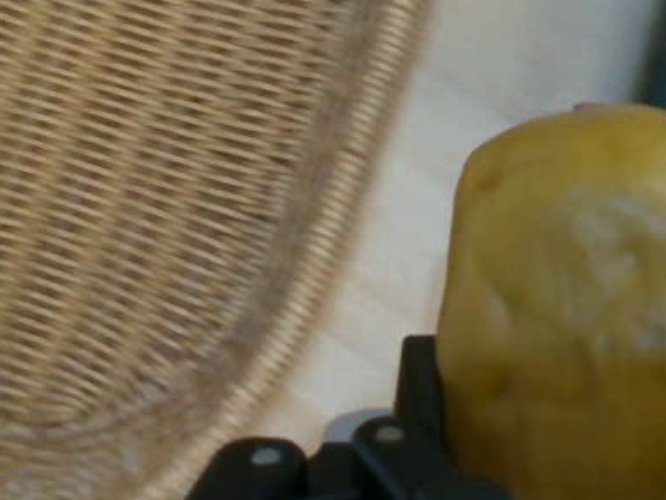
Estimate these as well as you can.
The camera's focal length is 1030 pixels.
(1) Estimate the distance that separates the surface at 201,38 and the surface at 574,262. Roughly is fine. Write numbers in words.
Solution: twenty-seven centimetres
(2) Of the surface at 201,38 and the surface at 617,495, is the latter farther from the camera?
Solution: no
(3) What is the true 3D distance from the surface at 19,126 to the surface at 617,495? Roughly is fine. Write numbers in words.
Solution: thirty-one centimetres
